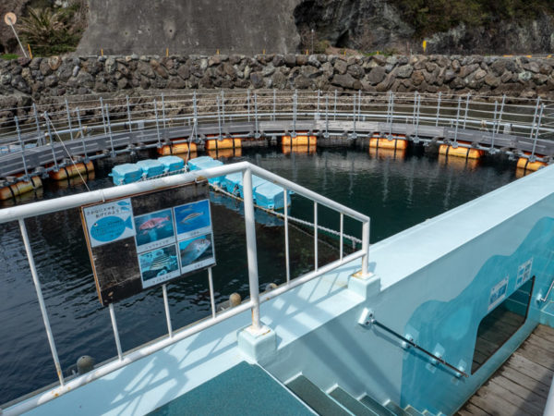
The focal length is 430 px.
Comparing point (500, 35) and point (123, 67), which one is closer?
point (123, 67)

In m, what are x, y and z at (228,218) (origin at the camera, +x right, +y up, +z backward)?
(-0.96, -0.21, -8.53)

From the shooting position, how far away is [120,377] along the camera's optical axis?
240 cm

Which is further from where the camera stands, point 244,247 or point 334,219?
point 334,219

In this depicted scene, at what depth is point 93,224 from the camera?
1.93m

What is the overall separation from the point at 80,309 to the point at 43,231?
120 inches

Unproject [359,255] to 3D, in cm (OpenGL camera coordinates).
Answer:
(60, -35, -315)

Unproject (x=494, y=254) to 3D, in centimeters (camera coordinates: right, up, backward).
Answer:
(227, -49, -449)

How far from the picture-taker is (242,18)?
25672mm

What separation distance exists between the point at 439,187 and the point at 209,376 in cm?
961

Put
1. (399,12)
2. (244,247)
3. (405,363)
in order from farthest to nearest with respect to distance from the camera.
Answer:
(399,12) → (244,247) → (405,363)

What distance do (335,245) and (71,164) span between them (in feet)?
25.5

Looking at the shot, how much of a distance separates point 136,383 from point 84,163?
1071cm

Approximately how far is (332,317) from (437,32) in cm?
3449

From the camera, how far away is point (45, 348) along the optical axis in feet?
16.5

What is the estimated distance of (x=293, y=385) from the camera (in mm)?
2729

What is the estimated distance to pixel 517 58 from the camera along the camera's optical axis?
902 inches

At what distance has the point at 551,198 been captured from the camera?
5.09 metres

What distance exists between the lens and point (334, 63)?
75.3 feet

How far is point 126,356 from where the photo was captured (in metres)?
2.20

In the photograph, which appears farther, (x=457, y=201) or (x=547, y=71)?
(x=547, y=71)

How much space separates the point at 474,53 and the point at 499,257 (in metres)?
35.1

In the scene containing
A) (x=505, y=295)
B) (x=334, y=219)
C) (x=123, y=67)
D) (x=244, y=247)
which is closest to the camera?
(x=505, y=295)
